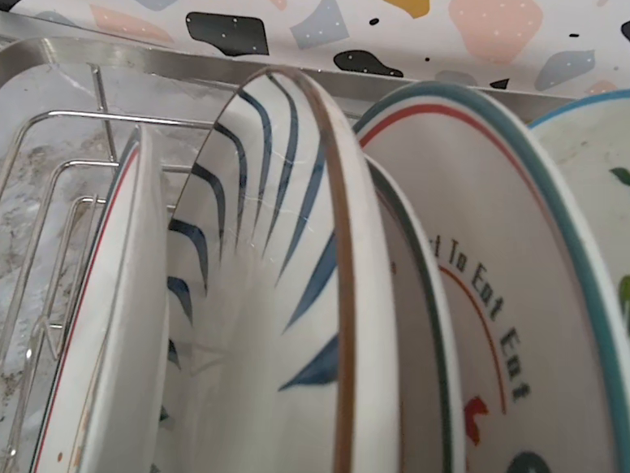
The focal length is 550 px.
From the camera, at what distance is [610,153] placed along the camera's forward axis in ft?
0.554

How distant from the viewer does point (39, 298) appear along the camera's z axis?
0.924ft

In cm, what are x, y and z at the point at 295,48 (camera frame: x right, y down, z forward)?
(-1.4, -12.5, 37.7)

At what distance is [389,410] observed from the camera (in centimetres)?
8.3

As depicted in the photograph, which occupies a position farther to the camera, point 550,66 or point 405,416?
point 550,66

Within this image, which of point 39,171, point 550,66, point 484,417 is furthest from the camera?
point 550,66

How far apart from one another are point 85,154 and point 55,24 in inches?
4.73

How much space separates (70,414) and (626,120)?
0.740 ft

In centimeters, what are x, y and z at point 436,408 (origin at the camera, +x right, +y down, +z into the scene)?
(2.5, 3.3, 11.7)

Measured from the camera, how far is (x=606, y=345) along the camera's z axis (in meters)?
0.084

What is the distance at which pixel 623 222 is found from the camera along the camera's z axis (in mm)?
166

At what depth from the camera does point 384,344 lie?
3.41 inches

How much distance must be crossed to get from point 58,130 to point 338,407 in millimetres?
300

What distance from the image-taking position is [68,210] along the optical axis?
302 millimetres

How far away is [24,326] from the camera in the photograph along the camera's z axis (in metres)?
0.275

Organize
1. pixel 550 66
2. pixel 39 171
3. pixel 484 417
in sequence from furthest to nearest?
pixel 550 66
pixel 39 171
pixel 484 417

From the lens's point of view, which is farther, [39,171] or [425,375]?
[39,171]

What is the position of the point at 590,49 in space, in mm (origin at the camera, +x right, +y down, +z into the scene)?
(176, -112, 342)

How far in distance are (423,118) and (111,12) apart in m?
0.303

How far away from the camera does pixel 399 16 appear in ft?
1.127

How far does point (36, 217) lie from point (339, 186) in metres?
0.246

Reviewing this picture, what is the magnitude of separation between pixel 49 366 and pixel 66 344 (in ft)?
0.134
